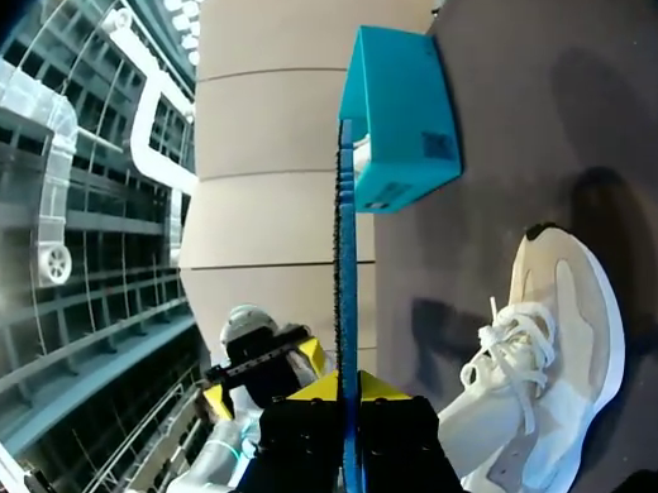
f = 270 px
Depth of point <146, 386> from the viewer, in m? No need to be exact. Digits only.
4.67

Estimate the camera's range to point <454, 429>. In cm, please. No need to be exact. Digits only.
12

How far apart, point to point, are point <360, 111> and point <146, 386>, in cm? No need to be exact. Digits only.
709

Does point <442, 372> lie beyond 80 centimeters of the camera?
No

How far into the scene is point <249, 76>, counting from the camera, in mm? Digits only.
1604

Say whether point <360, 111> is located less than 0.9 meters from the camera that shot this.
Yes

